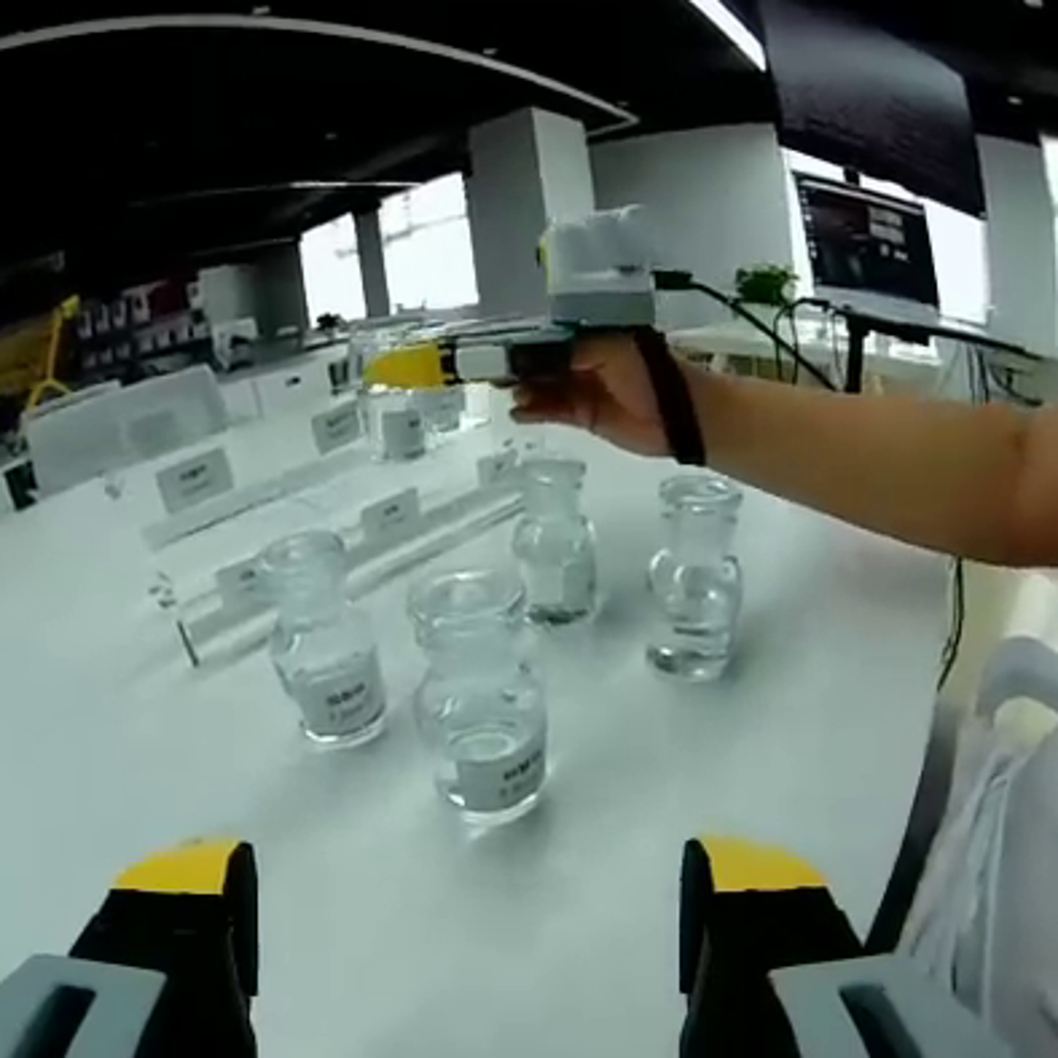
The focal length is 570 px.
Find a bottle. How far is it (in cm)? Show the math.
Pixel: (320, 643)
Opposite edges: (273, 653), (369, 628)
Size in the image = √((369 - 273)² + (653 - 628)²) = 99 px
Physical size ≈ 4.3 cm
Depth = focal length · physical size / size in the image = 570 · 4.3 / 99 = 24.8 cm
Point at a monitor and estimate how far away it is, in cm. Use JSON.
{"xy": [868, 245], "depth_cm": 70.8}
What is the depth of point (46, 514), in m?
0.762
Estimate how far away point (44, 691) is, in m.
0.305
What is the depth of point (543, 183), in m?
3.448
